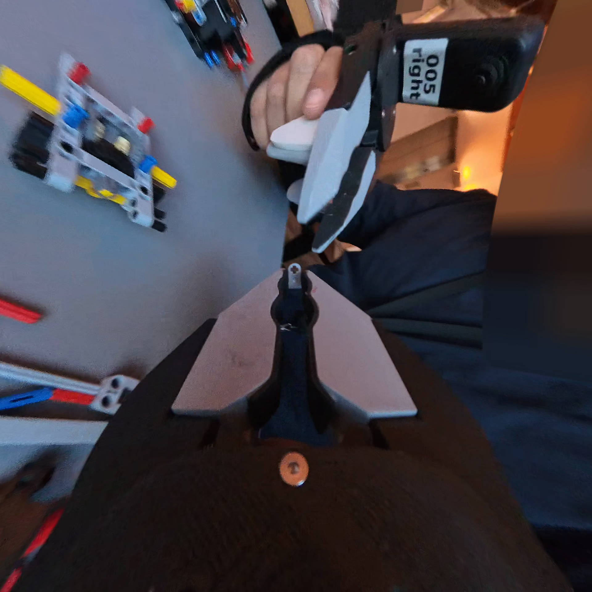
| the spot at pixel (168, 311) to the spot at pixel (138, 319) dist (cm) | 2 |
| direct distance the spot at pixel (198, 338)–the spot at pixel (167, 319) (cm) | 8 |
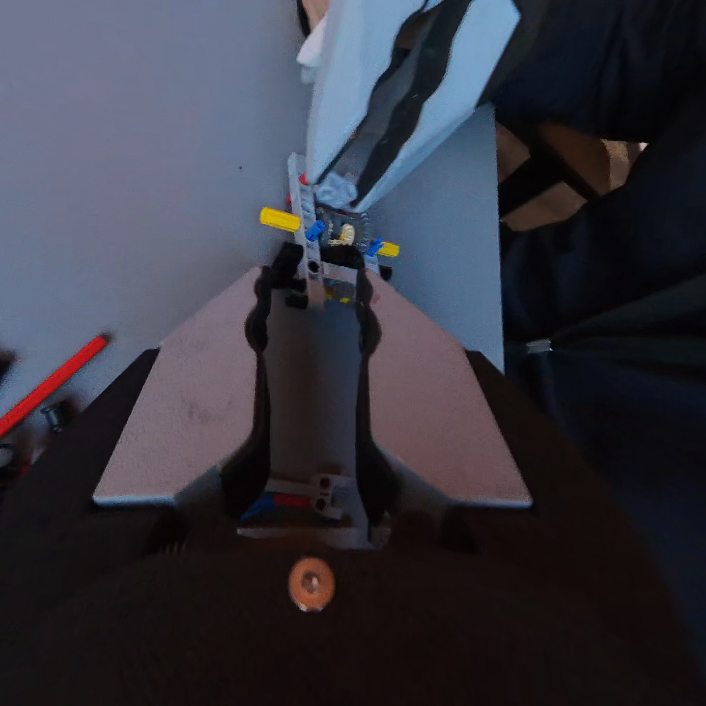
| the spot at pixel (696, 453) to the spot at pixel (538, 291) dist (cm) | 13 |
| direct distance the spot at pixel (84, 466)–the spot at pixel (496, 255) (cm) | 28 |
